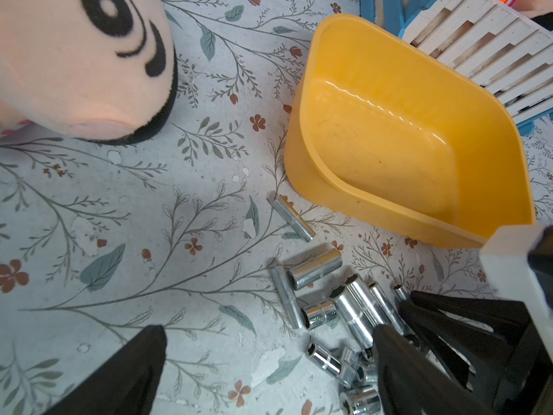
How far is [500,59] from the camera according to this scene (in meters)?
0.27

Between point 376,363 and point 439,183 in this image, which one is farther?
point 439,183

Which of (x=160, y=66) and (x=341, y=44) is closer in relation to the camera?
(x=160, y=66)

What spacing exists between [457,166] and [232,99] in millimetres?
279

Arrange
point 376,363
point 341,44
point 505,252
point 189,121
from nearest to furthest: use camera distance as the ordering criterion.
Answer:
point 376,363 < point 505,252 < point 189,121 < point 341,44

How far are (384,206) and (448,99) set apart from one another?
18.3 centimetres

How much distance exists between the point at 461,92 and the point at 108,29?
308mm

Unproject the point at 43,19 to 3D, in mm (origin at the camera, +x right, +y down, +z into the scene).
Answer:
(-96, -73, 93)

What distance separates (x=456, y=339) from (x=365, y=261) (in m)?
0.08

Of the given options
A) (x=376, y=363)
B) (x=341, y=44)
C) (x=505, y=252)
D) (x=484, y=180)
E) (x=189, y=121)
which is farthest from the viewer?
(x=484, y=180)

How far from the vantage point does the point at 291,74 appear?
0.25 meters

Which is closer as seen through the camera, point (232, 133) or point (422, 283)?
point (232, 133)

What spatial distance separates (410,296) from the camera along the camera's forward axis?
224 mm

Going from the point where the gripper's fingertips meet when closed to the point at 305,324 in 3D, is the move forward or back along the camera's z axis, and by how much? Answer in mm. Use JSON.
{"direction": "forward", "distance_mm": 88}

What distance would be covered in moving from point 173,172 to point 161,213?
0.03 meters

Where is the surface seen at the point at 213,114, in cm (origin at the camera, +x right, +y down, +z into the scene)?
(-5.7, -7.8, 20.8)

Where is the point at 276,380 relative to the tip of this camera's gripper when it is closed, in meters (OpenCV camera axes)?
(0.001, 0.069, 0.075)

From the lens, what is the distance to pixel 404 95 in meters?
0.26

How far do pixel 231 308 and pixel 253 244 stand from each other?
48 mm

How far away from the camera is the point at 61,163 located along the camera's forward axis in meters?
0.16

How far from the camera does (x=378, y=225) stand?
0.711 ft

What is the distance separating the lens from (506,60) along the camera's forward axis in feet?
0.88

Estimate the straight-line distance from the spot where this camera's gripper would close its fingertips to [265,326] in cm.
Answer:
9.0

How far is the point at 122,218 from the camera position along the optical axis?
16.5 centimetres

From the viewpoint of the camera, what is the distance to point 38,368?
0.13 meters

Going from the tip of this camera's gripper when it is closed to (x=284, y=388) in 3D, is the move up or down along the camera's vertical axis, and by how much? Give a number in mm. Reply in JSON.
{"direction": "down", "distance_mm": 75}

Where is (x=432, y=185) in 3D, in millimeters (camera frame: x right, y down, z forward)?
(178, -24, 267)
